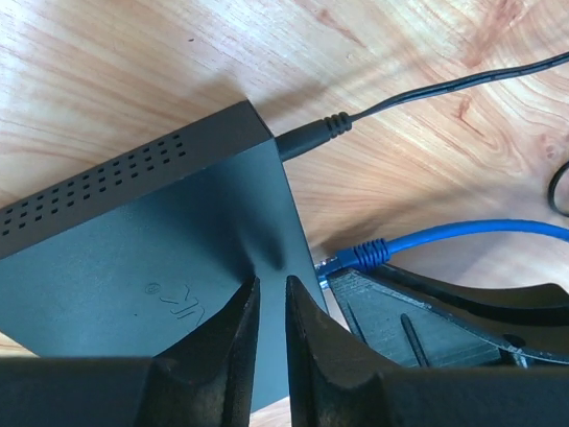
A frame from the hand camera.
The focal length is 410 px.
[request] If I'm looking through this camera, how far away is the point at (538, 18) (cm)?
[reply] 15.1 cm.
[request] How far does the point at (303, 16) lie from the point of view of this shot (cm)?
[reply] 12.0 cm.
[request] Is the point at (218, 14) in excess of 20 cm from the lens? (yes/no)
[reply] No.
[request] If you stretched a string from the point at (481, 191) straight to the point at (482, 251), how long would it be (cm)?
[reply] 5.5 cm.
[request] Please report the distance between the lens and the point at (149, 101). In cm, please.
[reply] 11.9 cm.
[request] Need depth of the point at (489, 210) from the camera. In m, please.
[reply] 0.219 m.
